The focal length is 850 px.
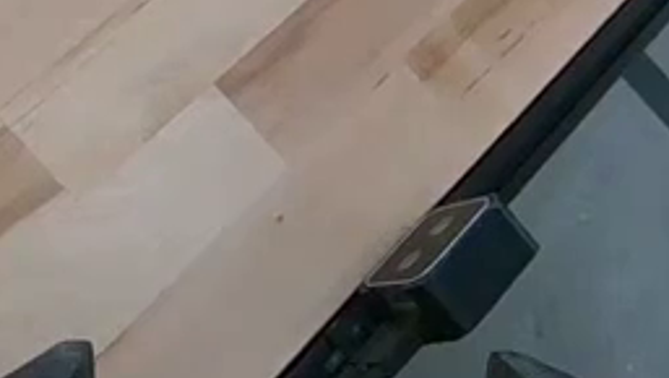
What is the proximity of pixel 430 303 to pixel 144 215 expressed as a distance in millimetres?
107

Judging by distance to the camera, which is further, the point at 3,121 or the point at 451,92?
the point at 451,92

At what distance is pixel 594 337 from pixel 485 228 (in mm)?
1214

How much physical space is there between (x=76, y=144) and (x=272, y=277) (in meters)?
0.087

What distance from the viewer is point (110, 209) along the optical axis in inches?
11.75

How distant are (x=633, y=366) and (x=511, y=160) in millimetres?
1190

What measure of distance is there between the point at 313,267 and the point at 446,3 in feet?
0.429

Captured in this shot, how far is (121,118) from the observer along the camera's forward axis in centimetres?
30.8

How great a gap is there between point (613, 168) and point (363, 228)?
1.269 m

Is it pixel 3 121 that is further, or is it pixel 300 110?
pixel 300 110

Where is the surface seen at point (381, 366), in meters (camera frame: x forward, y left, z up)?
(0.289, -0.015, -0.061)

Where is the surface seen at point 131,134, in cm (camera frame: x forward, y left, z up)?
(30.8, 7.6, 2.0)

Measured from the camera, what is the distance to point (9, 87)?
29.5 centimetres

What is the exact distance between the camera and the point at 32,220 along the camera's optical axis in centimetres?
28.7

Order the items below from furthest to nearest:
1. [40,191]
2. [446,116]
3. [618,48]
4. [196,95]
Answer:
[618,48] → [446,116] → [196,95] → [40,191]

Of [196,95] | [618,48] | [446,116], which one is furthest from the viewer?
[618,48]

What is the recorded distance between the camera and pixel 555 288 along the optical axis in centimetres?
141.7

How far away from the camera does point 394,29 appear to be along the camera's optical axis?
360 mm

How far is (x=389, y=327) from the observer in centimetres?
29.7

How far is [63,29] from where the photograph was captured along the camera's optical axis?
308mm

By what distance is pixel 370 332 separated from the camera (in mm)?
309

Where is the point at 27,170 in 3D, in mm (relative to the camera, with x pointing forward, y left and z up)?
(291, 110, 7)
